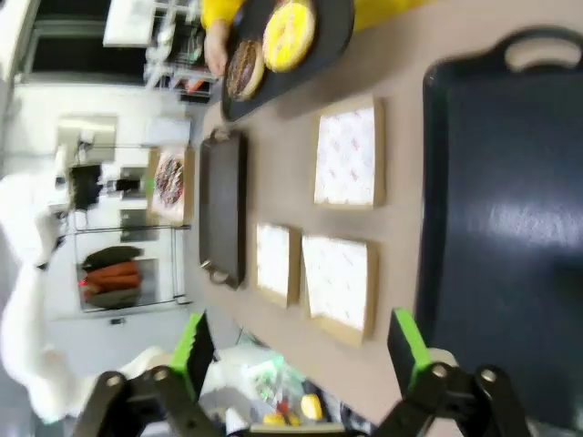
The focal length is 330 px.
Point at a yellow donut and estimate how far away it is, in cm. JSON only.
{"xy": [288, 36], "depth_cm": 40.3}
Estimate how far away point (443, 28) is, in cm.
32.1
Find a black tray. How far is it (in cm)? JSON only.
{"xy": [501, 290], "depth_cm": 28.8}
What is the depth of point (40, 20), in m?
2.726
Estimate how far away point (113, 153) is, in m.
3.565
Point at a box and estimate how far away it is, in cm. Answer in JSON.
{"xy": [349, 173], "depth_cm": 46.9}
